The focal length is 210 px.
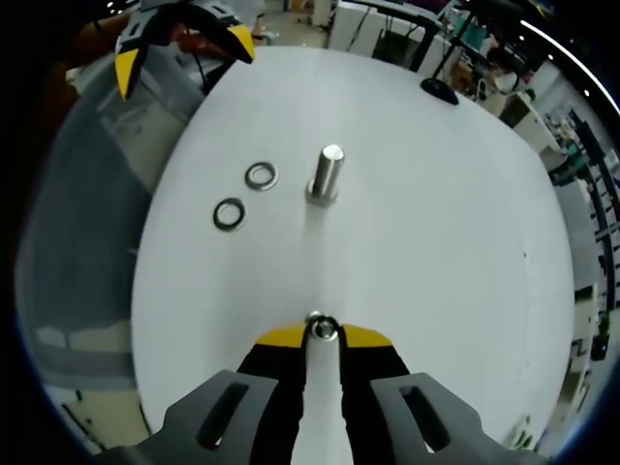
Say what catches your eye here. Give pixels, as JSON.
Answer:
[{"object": "small washer", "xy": [322, 330]}]

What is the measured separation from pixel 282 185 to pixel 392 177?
12.8 centimetres

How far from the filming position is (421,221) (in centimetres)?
21.2

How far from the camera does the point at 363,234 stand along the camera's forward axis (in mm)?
197

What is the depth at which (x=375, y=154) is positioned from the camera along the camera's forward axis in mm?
233

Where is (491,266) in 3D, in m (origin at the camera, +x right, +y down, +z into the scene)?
(0.244, 0.043, 0.209)

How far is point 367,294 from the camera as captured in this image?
179 mm

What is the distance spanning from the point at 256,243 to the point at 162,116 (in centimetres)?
25.0

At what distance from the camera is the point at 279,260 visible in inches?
7.06

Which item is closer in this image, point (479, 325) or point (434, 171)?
point (479, 325)

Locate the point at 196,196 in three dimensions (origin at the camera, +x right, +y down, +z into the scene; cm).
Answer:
(-13.0, -4.3, 18.8)

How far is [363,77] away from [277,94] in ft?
0.59

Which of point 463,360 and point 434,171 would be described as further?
point 434,171

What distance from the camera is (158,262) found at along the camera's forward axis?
0.16 meters

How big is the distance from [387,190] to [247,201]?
5.92 inches

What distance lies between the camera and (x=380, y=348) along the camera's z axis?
0.252 ft

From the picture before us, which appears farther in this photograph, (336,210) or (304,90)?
(304,90)

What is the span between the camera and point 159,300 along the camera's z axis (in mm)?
149
